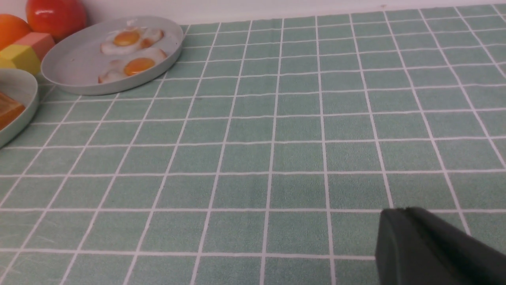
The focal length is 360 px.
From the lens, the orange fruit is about 49.6 centimetres away.
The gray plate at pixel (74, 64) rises 1.8 centimetres from the work surface.
